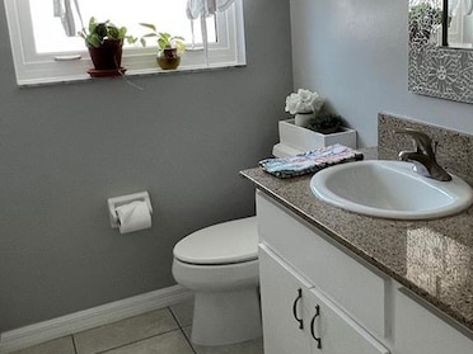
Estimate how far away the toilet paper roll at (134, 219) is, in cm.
230.7
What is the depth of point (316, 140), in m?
2.289
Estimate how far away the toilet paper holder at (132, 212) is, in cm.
233.6
